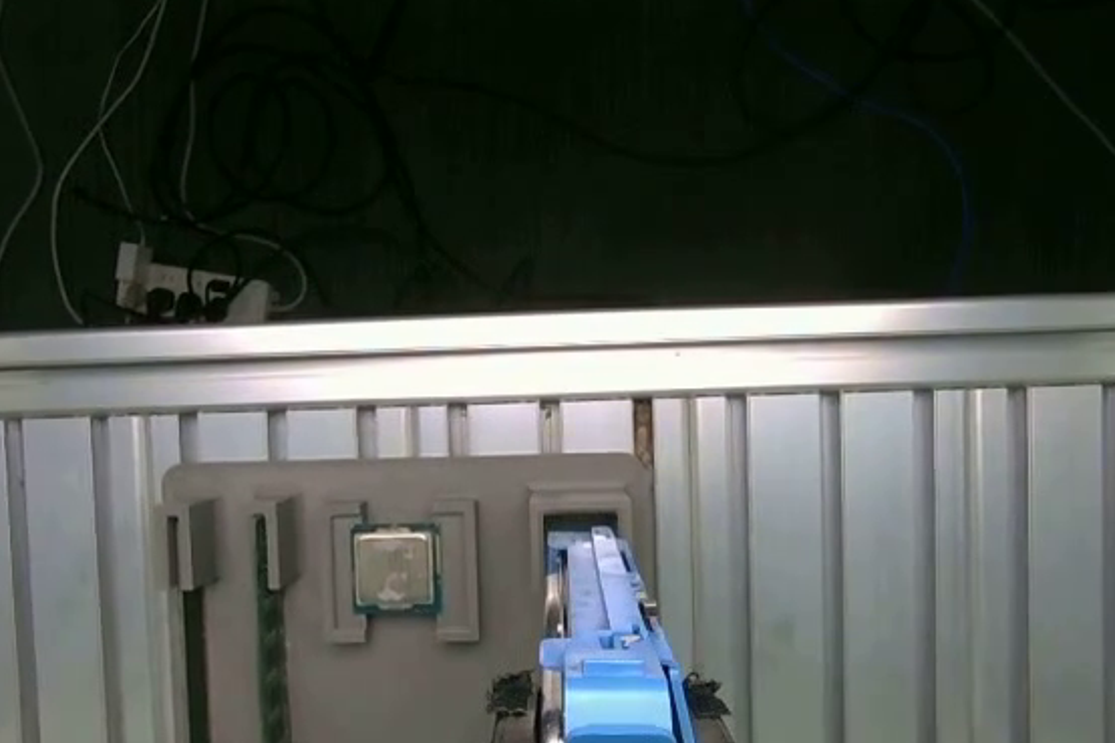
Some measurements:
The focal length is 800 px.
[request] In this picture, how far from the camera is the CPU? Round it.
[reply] 33 centimeters.
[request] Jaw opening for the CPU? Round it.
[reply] 4 centimeters.
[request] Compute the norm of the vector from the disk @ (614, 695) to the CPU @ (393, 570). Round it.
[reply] 22 centimeters.
